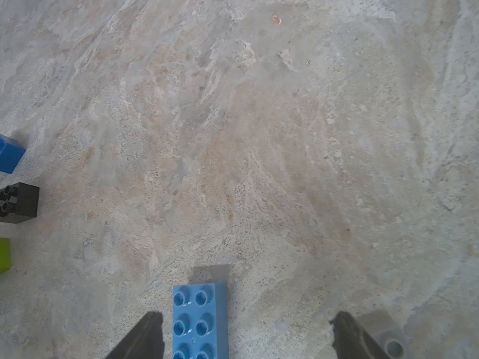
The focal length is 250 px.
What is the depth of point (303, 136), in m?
0.189
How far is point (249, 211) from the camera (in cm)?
18.8
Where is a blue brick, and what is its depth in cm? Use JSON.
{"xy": [201, 346], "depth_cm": 15.5}
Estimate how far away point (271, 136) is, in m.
0.198
